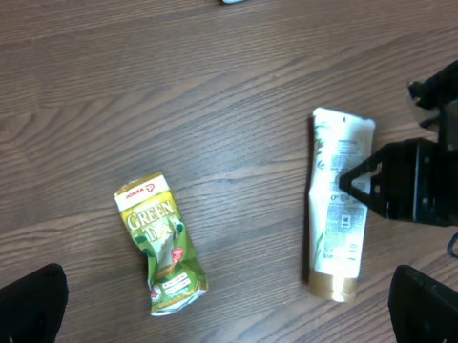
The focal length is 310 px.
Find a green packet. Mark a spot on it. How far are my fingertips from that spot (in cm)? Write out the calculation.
Where the fingertips would meet: at (220, 282), depth ≈ 9.5 cm
Green packet: at (149, 209), depth ≈ 30.2 cm
Forward = object depth - fingertip depth = 30.2 - 9.5 = 20.7 cm
Right of the fingertips ≈ -7.1 cm
Down from the fingertips ≈ 0.2 cm
Straight-line distance = √(forward² + right² + down²) = √(20.7² + (-7.1)² + 0.2²) = 21.9 cm
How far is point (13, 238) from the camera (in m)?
0.323
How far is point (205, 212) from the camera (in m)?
0.353
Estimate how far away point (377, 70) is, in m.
0.409
